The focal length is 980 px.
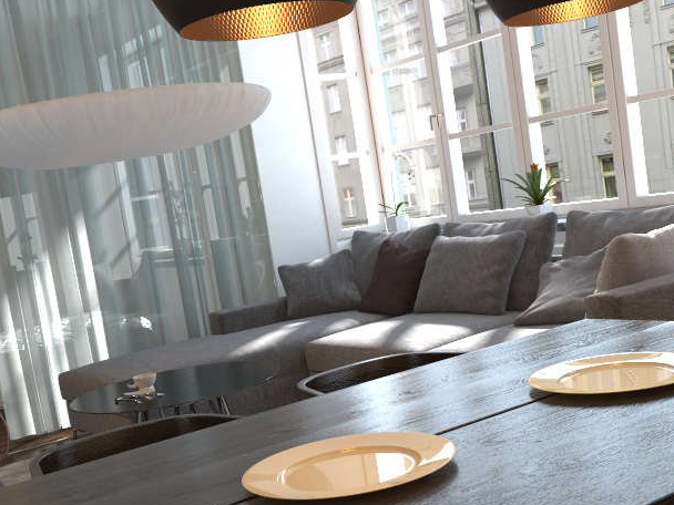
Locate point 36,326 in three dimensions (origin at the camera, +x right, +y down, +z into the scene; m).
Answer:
(-1.67, 0.41, 5.43)

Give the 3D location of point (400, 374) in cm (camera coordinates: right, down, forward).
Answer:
(15, 30, 236)

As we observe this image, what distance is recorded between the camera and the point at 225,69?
6.16m

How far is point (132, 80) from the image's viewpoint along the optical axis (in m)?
5.81

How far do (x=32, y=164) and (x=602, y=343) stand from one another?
281cm

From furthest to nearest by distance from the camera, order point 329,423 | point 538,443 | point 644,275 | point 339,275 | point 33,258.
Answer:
point 339,275 > point 33,258 > point 644,275 > point 329,423 > point 538,443

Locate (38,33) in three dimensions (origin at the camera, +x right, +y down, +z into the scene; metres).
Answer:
(-1.65, -1.21, 5.51)

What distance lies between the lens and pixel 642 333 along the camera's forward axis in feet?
7.91

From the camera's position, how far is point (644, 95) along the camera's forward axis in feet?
16.2

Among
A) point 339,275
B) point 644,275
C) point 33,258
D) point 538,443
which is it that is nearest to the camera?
point 538,443

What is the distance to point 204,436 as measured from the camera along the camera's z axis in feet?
6.61

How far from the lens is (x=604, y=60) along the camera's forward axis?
16.7 feet

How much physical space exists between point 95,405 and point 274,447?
2.07 metres

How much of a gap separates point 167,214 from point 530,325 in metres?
2.54

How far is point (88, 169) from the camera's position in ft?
18.5

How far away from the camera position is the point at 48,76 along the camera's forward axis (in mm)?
5530

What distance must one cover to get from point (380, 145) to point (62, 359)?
2582 millimetres

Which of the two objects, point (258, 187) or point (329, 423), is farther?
point (258, 187)

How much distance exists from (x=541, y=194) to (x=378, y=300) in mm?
1053

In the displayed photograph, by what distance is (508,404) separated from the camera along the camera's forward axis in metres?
1.89

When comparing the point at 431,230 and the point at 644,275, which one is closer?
the point at 644,275

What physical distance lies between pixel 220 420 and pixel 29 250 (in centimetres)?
352

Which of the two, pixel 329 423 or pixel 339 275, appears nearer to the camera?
pixel 329 423
